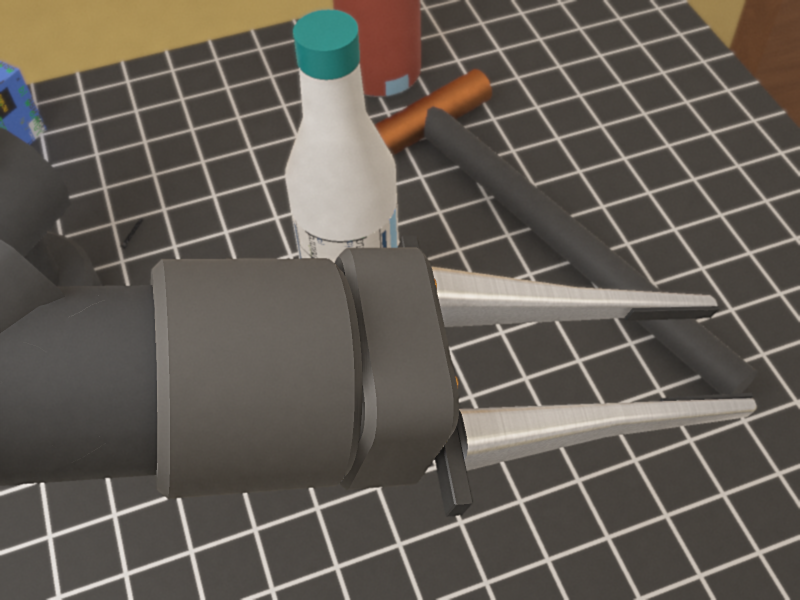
At what distance from the camera does point (446,198) appear?
(A) 67.4 cm
(B) 42.5 cm
(A)
Can you tell how far the bottle at pixel (337,147) is from the camera?
(A) 73.4 cm
(B) 183.9 cm
(C) 46.4 cm
(D) 116.2 cm
(C)
Which is nearer to us in this shot, point (386,186) or point (354,7)?
(A) point (354,7)
(B) point (386,186)
(B)
I'd like to know which is nearer the camera: point (766,556) or the hammer at pixel (553,221).
(A) the hammer at pixel (553,221)
(B) point (766,556)
(B)
What's the distance to point (381,35) from the camera position?
(A) 112.0 cm
(B) 68.5 cm
(B)
what depth is point (243,111) at
(A) 20.6 cm
(B) 38.8 cm
(C) 73.2 cm
(D) 10.9 cm
(C)
Give me the range from the camera to point (107,218).
(A) 123.8 cm
(B) 66.9 cm
(C) 36.2 cm
(D) 19.6 cm
(B)
